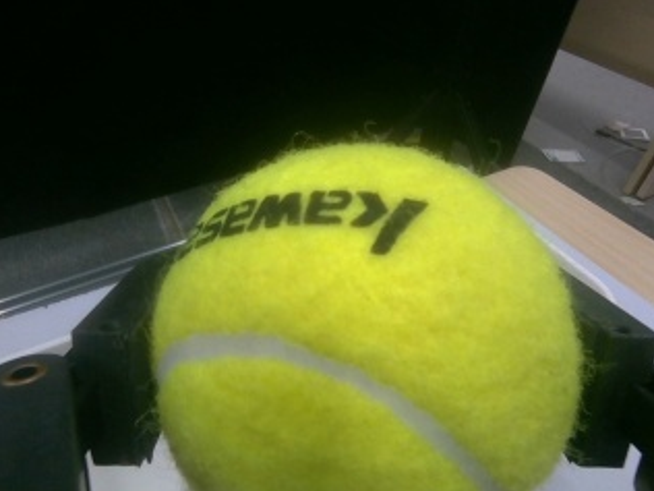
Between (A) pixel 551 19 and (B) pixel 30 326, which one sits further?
(A) pixel 551 19

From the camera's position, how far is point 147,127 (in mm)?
1063

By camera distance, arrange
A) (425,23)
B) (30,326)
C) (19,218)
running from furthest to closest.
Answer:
(425,23) > (19,218) > (30,326)

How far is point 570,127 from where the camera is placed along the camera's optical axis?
1920mm

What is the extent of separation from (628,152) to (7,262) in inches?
85.26

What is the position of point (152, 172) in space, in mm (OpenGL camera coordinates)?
(-461, 191, -1156)

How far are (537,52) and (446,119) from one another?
0.335 metres

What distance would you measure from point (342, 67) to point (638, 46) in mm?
965

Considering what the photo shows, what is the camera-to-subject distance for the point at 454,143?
59.69 inches

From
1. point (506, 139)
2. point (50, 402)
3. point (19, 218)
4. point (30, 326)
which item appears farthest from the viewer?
point (506, 139)

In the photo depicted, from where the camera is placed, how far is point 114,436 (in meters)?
0.070

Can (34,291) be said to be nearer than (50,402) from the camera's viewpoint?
No

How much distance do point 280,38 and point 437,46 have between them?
472 mm

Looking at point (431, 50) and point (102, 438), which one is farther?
point (431, 50)

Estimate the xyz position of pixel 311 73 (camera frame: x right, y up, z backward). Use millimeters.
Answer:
(-41, 445, -1161)

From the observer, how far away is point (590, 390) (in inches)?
2.94

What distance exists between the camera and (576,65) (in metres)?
2.418

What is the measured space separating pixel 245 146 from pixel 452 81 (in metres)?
0.648

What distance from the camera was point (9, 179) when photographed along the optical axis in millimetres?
989

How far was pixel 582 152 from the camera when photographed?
1775 mm

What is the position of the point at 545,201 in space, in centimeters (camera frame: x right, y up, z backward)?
(21.1, 4.2, -44.6)

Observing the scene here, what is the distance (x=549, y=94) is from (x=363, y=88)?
1310 mm

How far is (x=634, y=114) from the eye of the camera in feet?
6.599
